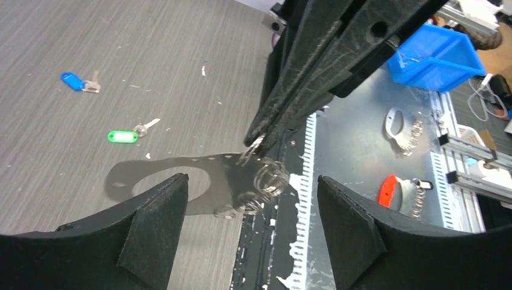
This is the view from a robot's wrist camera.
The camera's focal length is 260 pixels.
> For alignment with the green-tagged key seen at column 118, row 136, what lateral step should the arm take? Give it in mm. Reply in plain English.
For the fingers to line up with the green-tagged key seen at column 118, row 136, the hand should shift 241 mm to the left.
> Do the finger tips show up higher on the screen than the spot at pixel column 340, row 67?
No.
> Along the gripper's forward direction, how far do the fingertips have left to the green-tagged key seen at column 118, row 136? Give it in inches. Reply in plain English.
Moving straight along its axis, the tool tip reaches the level of the green-tagged key seen at column 118, row 136 after 9 in.
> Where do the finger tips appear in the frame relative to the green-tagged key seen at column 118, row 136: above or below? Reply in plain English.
The finger tips appear below the green-tagged key seen at column 118, row 136 in the frame.
